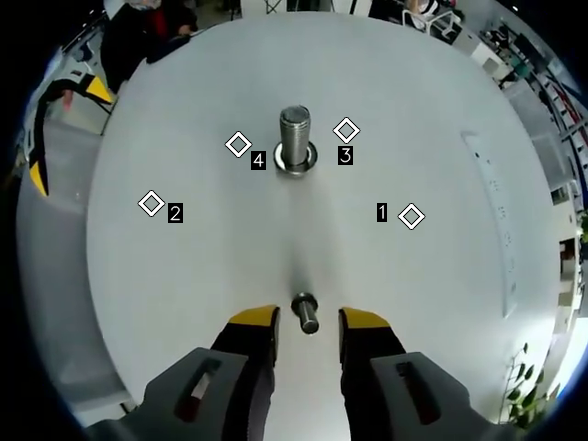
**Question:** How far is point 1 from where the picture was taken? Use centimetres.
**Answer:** I'd estimate 16.3 cm.

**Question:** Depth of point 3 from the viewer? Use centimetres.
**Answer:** Estimated at 17.7 cm.

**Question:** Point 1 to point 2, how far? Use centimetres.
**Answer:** About 25.8 cm, straight-line.

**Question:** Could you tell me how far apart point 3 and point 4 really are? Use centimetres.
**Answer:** Around 10.8 cm, point to point.

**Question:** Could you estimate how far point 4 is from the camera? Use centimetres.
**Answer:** The camera is 17.0 cm from point 4.

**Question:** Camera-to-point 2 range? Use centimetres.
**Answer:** I'd say 15.7 cm.

